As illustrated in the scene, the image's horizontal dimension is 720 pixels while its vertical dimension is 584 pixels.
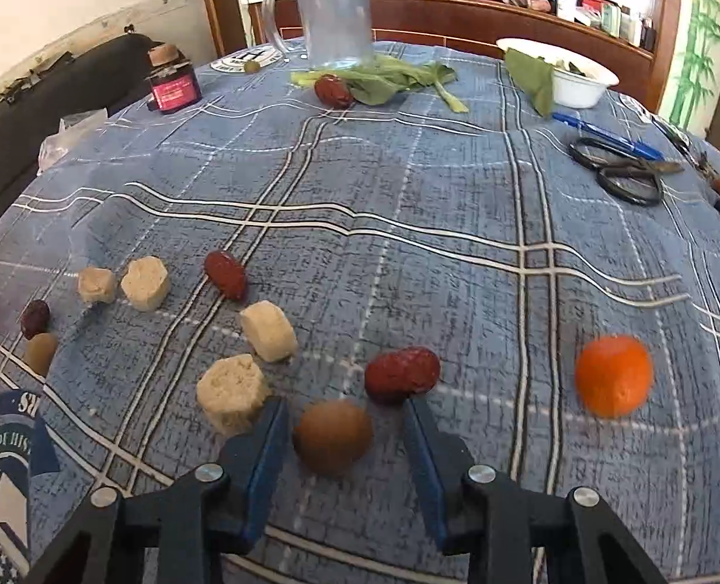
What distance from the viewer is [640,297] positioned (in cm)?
15.3

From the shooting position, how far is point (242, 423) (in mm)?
109

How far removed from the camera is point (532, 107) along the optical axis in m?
0.310

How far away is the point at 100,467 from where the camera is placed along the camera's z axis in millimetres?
109

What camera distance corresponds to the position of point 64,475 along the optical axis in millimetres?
97

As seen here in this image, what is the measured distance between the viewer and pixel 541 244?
0.562 ft

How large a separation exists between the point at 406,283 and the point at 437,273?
16mm

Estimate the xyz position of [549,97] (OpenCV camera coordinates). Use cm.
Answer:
(19.2, -19.9, 28.8)

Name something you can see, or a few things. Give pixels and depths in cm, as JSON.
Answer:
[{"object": "white bowl", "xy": [581, 81], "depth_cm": 27.7}, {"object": "pen", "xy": [610, 136], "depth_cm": 27.1}, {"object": "orange", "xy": [614, 376], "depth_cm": 10.4}, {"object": "red date", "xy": [403, 374], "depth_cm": 12.3}, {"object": "brown round fruit", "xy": [333, 437], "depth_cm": 10.3}, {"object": "pale chunk", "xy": [232, 393], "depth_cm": 10.8}]

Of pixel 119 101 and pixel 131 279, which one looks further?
pixel 119 101

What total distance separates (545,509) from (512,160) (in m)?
0.209

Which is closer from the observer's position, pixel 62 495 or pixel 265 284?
pixel 62 495

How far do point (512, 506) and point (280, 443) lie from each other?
0.067 meters

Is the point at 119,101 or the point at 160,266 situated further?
the point at 119,101

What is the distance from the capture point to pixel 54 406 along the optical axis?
0.113 meters

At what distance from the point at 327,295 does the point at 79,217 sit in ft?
0.766

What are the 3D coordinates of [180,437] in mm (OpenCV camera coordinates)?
(-71, 56, 120)

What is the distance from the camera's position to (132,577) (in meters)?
0.045
